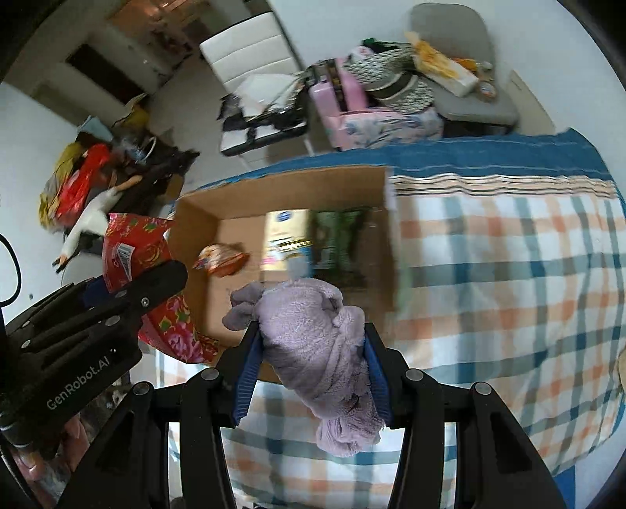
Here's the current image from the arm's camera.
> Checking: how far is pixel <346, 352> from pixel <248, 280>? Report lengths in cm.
~35.0 centimeters
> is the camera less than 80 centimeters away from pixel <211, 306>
yes
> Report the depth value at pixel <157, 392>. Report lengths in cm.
Around 6.4 centimeters.
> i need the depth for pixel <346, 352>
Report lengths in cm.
It's about 10.2 centimeters away.
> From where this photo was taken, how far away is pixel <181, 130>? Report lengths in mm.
1725 millimeters or so.
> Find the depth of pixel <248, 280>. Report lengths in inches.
Its depth is about 16.8 inches.
